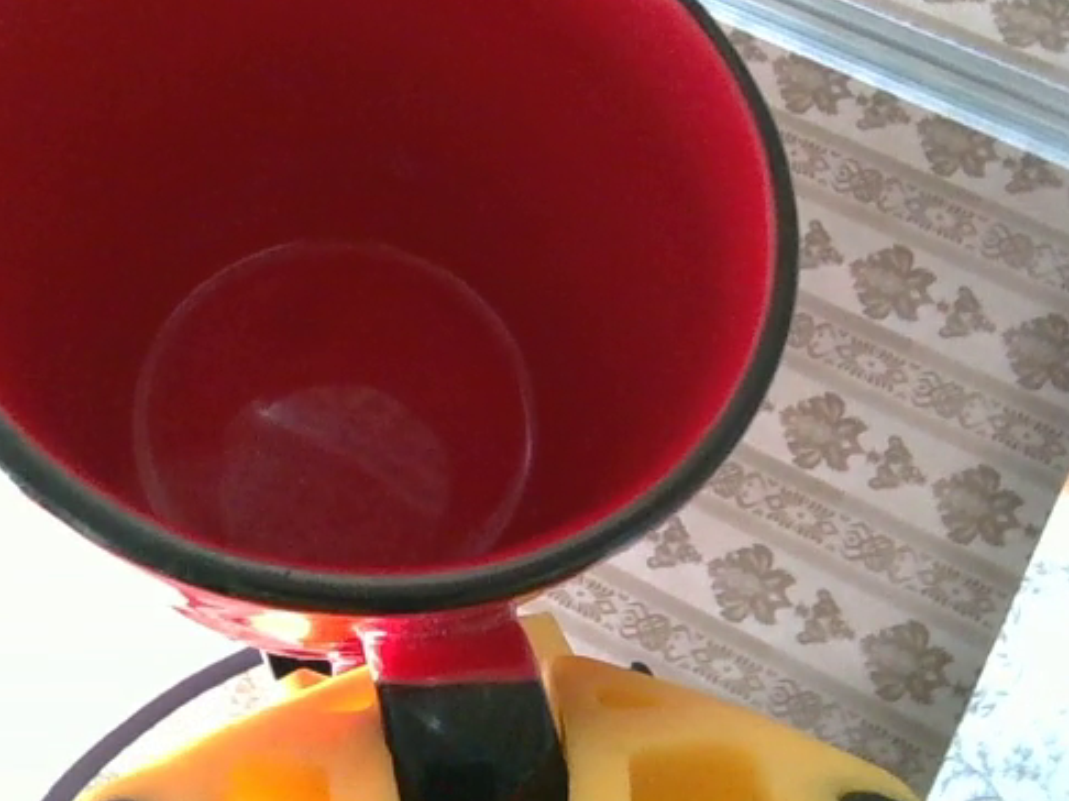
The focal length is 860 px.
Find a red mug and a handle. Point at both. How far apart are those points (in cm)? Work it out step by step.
Red mug: pixel (361, 117), depth ≈ 13.2 cm
Handle: pixel (467, 722), depth ≈ 7.0 cm
Offset across the image ≈ 7.0 cm
Depth offset = 13.2 - 7.0 = 6.2 cm
Total distance = sqrt(offset across the image^2 + depth offset^2) = sqrt(7.0^2 + 6.2^2) = 9.4 cm
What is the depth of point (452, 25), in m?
0.118
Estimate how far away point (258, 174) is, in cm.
13.3
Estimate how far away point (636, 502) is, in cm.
7.5
